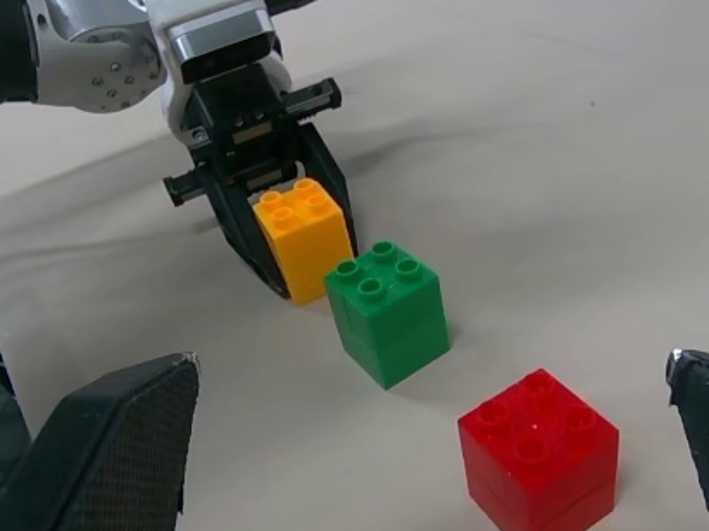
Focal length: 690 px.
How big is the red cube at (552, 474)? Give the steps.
Physical span ≈ 4.5 cm
Opposite edges: (494, 396), (590, 525)
Span in the image = √((590 − 494)² + (525 − 396)²) = 161 px
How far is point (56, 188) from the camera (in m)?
0.427
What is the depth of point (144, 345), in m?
0.293
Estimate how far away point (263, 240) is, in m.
0.296
